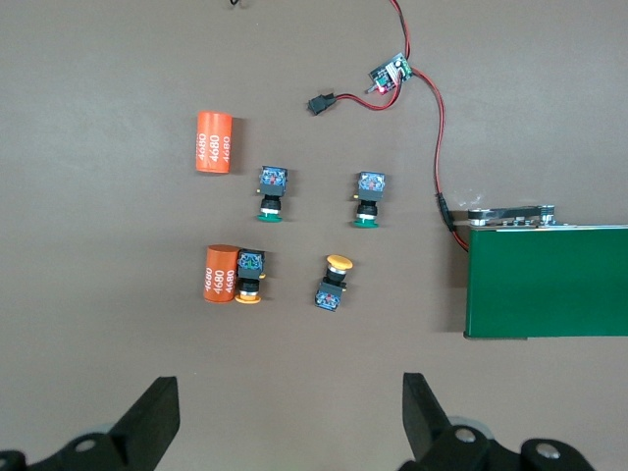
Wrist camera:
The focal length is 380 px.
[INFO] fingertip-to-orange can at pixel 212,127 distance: 429 millimeters
